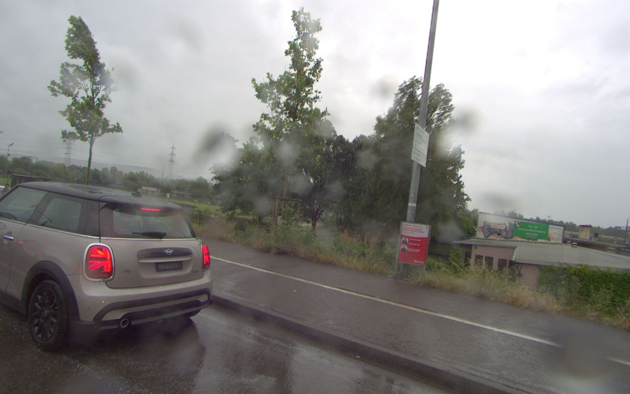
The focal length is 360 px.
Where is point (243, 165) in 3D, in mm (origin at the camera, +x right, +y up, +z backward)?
(-9969, 4241, -50010)

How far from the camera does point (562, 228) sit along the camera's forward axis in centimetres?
4759

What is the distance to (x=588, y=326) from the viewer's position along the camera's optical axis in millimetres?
6051

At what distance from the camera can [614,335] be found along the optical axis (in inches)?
219

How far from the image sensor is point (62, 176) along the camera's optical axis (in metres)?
20.5

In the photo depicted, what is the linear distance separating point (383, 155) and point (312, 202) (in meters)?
11.7

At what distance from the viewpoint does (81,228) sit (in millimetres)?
3047

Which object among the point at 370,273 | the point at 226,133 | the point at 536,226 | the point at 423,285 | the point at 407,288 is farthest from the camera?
the point at 536,226

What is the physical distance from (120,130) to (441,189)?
27.4m

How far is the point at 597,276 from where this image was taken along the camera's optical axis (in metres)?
15.5

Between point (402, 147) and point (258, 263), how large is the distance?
2766 cm

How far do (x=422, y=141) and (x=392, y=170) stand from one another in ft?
92.5

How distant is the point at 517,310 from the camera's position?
651 centimetres

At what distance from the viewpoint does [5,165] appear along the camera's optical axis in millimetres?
18957

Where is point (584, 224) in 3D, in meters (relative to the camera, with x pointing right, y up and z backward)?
(41.26, -4.17, -56.13)

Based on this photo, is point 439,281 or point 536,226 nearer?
point 439,281

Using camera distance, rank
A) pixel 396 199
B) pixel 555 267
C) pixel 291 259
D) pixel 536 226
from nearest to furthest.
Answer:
pixel 291 259, pixel 555 267, pixel 396 199, pixel 536 226

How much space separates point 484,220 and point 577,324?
50.3 metres

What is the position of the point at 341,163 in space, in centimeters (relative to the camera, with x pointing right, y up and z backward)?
(290, 354, -3975)

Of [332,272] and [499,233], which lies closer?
[332,272]

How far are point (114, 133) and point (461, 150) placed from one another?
2774cm

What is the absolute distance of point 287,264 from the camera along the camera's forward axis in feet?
27.2

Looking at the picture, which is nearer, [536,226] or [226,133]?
[226,133]
